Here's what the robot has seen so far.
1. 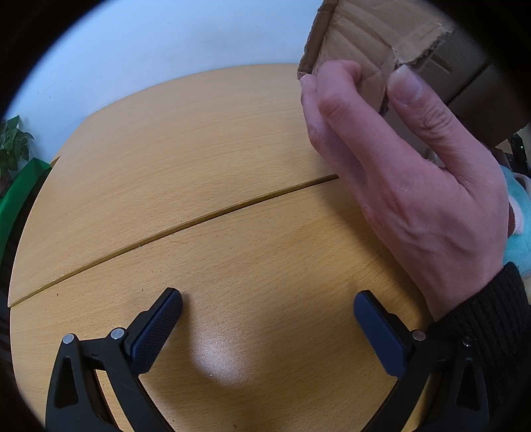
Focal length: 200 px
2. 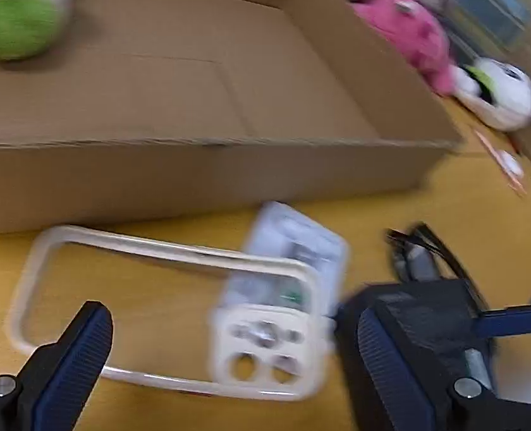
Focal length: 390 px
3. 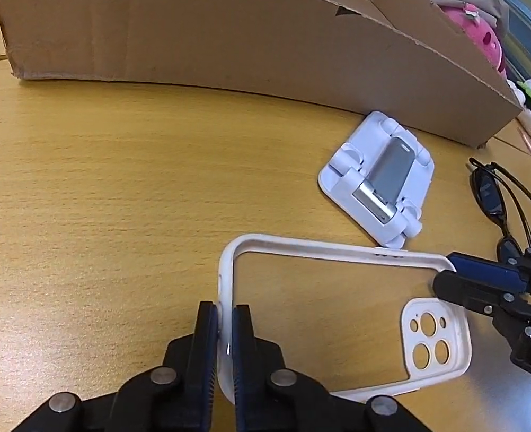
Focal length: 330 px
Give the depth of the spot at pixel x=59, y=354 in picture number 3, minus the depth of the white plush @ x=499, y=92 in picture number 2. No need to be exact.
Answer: -493 mm.
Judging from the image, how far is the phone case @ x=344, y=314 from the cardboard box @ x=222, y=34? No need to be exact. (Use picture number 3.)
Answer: Approx. 150 mm.
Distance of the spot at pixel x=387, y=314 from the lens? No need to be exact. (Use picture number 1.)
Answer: Approx. 79 mm.
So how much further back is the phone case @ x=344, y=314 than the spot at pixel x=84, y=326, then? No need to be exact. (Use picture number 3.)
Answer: Approx. 44 mm.
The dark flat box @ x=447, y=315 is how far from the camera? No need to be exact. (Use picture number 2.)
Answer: Approx. 218 mm.
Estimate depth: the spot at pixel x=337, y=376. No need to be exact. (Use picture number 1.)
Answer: Approx. 92 mm.
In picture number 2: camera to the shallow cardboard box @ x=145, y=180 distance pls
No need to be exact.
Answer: Approx. 177 mm.
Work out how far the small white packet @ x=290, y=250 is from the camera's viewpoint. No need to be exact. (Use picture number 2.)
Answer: Approx. 234 mm.
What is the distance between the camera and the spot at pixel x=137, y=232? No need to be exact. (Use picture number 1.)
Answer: Approx. 149 mm.
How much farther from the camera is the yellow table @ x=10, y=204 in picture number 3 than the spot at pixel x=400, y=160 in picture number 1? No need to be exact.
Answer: 42 mm.
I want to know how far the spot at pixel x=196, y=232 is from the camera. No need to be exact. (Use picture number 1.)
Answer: Approx. 151 mm.
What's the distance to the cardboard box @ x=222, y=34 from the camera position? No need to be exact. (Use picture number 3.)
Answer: Approx. 146 mm.
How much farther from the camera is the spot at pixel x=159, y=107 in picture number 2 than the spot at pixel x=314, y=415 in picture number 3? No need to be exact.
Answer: 217 mm.
